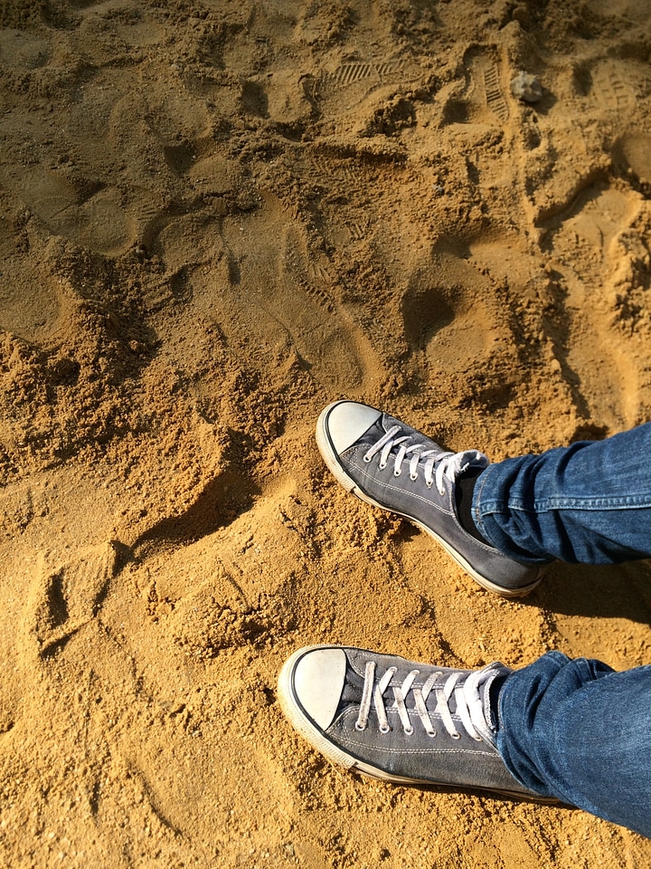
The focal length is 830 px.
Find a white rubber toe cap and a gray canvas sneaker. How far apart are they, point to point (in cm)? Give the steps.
White rubber toe cap: pixel (320, 683), depth ≈ 75.6 cm
Gray canvas sneaker: pixel (398, 716), depth ≈ 76.7 cm
Gap in the image plane ≈ 7.9 cm
Depth gap = 76.7 - 75.6 = 1.1 cm
Distance = √(gap in the image plane² + depth gap²) = √(7.9² + 1.1²) = 8.0 cm
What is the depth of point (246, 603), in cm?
78.3
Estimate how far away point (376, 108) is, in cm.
103.9
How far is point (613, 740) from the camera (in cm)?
61.2
